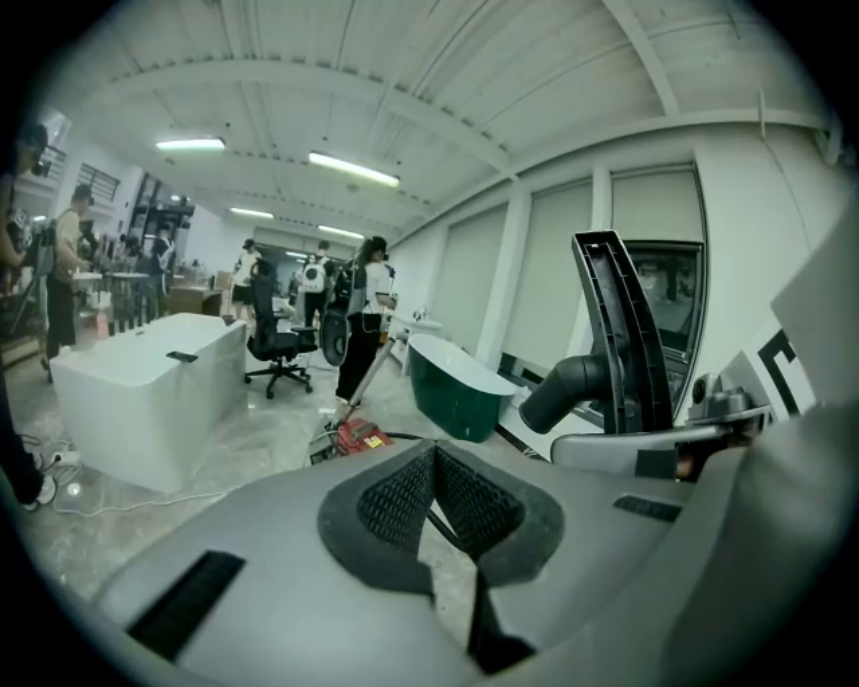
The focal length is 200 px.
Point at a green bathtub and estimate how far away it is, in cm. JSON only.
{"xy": [462, 389], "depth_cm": 151.9}
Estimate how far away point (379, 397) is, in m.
2.01
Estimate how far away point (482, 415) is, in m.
1.51
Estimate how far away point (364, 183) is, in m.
2.72
